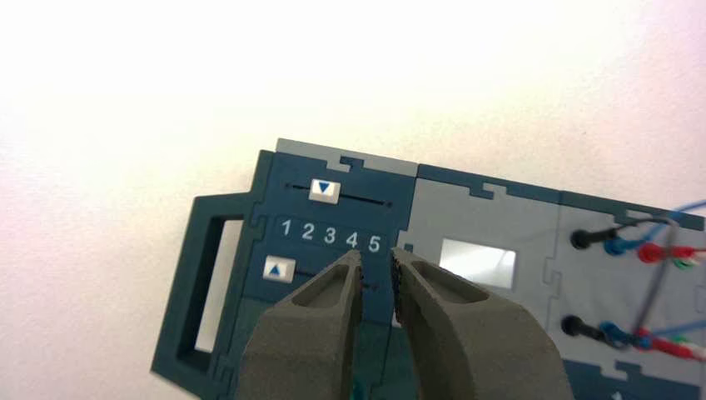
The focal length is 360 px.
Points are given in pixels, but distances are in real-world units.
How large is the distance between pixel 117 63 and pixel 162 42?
0.160ft

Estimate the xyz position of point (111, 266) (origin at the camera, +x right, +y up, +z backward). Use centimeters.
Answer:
(-21.8, -5.9, -32.5)

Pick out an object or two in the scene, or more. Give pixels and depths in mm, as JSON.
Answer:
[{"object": "top slider", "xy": [323, 188], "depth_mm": 242}]

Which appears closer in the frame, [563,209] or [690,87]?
[563,209]

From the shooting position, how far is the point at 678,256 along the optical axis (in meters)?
0.221

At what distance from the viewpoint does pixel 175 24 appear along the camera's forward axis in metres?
0.360

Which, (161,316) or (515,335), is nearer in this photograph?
(515,335)

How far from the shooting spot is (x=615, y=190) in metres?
0.332

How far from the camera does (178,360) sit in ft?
0.756

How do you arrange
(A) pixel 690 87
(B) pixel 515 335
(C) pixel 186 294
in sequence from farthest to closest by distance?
(A) pixel 690 87
(C) pixel 186 294
(B) pixel 515 335

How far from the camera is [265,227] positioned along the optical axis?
0.242m

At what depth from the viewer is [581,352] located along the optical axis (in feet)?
0.749

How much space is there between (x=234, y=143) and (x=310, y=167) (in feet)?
0.420

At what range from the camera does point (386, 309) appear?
0.233 metres

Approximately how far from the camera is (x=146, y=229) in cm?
33.0

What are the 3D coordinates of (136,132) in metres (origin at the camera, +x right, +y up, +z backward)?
(-0.206, 0.066, -0.344)

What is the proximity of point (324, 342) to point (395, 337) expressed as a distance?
171 millimetres

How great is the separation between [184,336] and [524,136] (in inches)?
12.95
